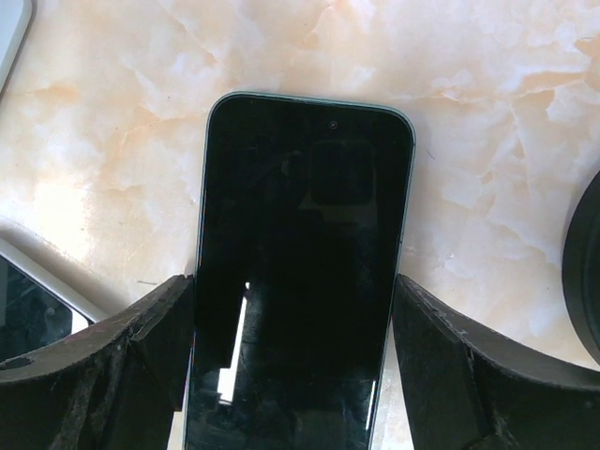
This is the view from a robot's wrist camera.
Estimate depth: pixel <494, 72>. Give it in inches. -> About 6 inches.
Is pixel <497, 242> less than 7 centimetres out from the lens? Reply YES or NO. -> NO.
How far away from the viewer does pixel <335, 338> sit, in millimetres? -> About 148 millimetres.
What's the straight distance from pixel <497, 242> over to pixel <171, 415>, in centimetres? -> About 12 centimetres.
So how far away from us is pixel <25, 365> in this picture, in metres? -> About 0.07 metres.
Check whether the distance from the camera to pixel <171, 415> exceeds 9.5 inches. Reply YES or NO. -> NO.
